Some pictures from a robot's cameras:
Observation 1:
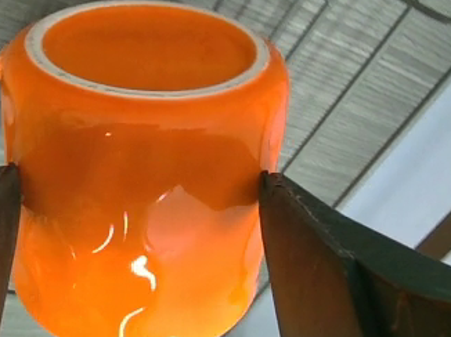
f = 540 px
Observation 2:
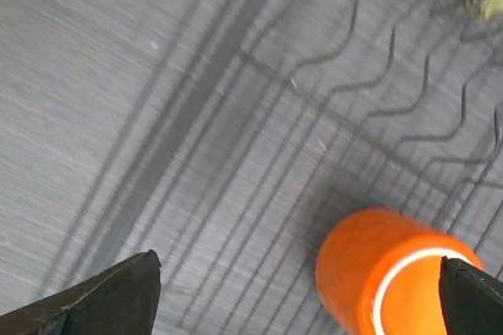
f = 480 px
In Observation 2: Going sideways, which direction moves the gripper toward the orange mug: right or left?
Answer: right
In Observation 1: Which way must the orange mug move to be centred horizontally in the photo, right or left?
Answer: right
